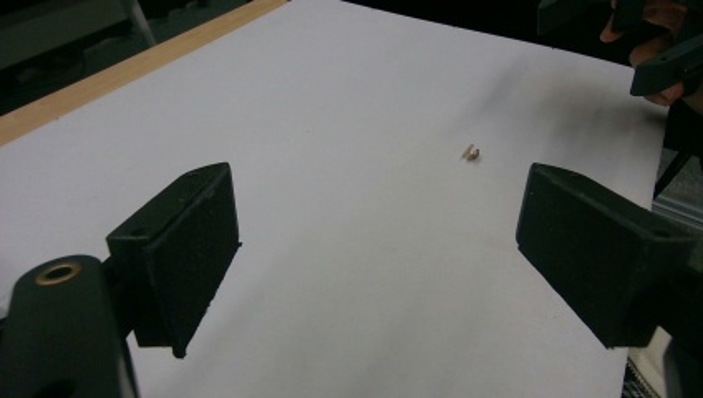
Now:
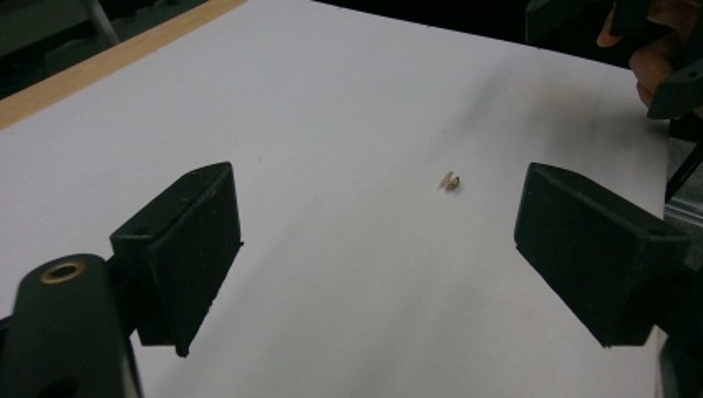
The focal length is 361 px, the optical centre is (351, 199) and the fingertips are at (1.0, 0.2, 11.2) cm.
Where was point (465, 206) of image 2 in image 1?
[482, 176]
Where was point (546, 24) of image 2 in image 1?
[554, 20]
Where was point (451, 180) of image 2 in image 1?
[471, 152]
